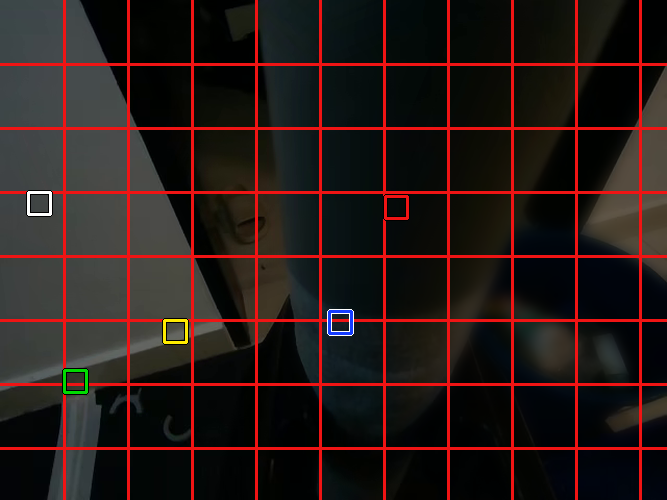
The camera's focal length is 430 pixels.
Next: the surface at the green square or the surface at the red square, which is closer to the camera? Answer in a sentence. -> Of the surface at the green square and the surface at the red square, the shallower in depth is the surface at the red square.
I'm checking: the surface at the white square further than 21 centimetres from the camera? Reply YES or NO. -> YES
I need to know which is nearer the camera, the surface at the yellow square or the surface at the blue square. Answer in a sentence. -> Weighing the surface at the yellow square against the surface at the blue square for camera distance, the nearer is the surface at the blue square.
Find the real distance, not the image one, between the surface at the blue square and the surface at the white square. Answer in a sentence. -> distance from the surface at the blue square to the surface at the white square is roughly 60.8 centimetres
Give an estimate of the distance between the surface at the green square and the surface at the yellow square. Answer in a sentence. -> In the real scene, the surface at the green square and the surface at the yellow square are separated by 20.9 centimetres, point to point.
